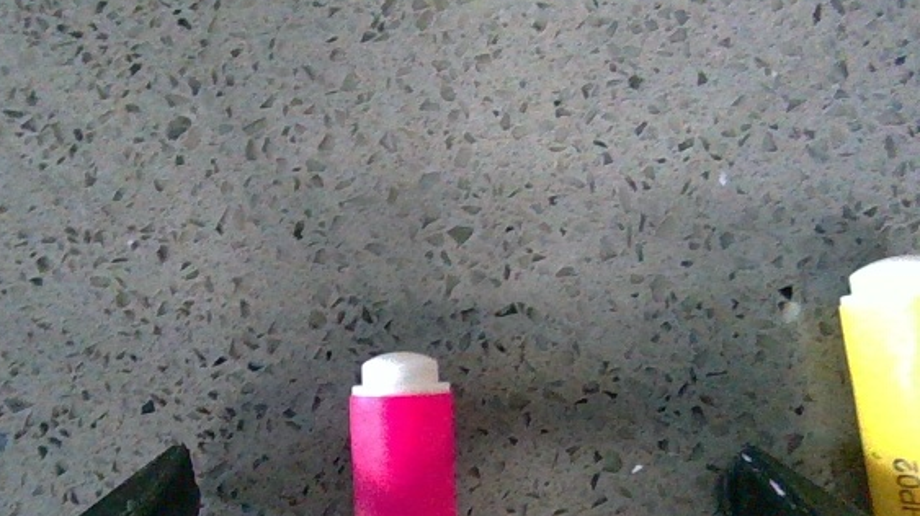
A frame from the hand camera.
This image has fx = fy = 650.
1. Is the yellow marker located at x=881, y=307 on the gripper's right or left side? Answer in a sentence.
Aligning the TCP with the yellow marker located at x=881, y=307 requires a shift to the right.
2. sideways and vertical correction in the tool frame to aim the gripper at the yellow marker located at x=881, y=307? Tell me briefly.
Shift 6.3 cm to the right and 2.5 cm up.
